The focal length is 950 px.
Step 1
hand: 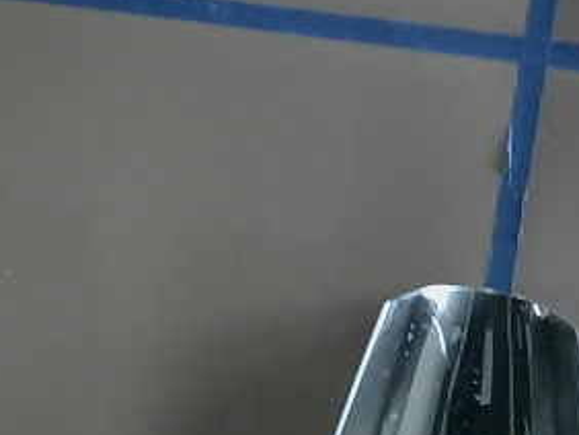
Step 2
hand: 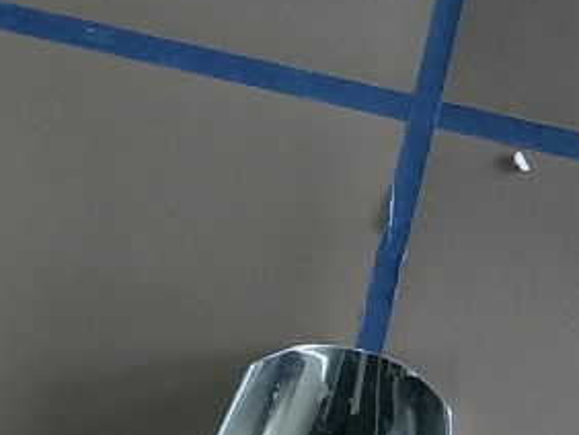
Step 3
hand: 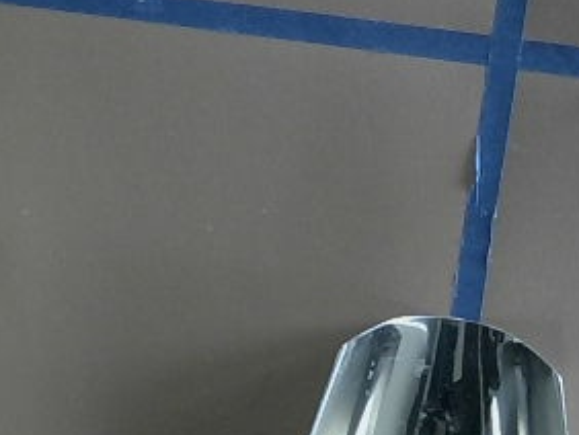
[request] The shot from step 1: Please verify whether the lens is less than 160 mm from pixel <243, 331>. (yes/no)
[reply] No.
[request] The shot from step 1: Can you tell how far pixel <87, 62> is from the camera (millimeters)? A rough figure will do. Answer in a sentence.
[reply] The range from the camera to pixel <87, 62> is 385 mm.
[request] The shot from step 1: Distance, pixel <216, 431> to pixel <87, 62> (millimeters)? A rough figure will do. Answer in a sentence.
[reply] The vector from pixel <216, 431> to pixel <87, 62> has a length of 150 mm.
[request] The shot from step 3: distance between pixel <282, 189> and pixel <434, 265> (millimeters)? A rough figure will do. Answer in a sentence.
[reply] In the real scene, pixel <282, 189> and pixel <434, 265> are separated by 57 mm, point to point.
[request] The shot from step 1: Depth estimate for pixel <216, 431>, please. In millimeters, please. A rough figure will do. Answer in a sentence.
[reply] The camera is separated from pixel <216, 431> by 349 mm.
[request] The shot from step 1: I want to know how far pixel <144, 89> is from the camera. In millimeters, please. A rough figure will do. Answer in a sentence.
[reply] The distance between the camera and pixel <144, 89> comes out to 378 mm.
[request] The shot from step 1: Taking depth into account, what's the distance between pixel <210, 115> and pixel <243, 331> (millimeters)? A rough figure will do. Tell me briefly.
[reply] Straight-line distance, pixel <210, 115> to pixel <243, 331>: 83 mm.
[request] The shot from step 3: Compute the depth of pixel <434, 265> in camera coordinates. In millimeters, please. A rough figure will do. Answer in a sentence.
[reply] The distance from the camera to pixel <434, 265> is 310 mm.
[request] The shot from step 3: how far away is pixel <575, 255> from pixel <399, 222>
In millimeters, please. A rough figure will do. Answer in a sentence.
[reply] The estimated distance from pixel <575, 255> to pixel <399, 222> is 59 mm.
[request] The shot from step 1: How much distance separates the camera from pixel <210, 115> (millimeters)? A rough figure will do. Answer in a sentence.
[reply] Relative to the camera, pixel <210, 115> sits at a depth of 370 mm.
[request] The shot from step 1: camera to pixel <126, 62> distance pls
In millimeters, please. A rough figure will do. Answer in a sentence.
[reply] From the look of it, pixel <126, 62> is 381 mm from the camera.
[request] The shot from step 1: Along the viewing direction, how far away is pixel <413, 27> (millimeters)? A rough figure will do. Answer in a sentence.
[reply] Pixel <413, 27> appears at a camera distance of 358 mm.
